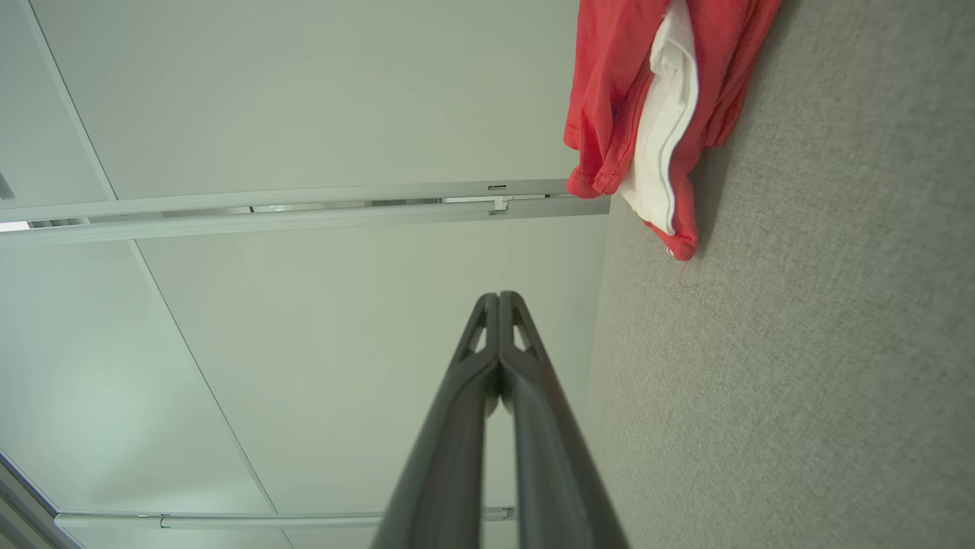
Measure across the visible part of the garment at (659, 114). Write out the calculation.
Actual size ≈ 2.5 cm
Edge pixels: (641, 111), (689, 119)
Apparent size = sqrt((689 - 641)^2 + (119 - 111)^2) = 49 px
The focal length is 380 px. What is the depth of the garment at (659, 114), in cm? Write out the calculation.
Depth = focal length * actual size / apparent size = 380 * 2.5 / 49 = 19.4 cm
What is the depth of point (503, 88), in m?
0.521
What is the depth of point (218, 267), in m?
0.604
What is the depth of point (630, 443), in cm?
29.6
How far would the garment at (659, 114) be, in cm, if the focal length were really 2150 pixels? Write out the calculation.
Depth = focal length * actual size / apparent size = 2150 * 2.5 / 49 = 109.7 cm
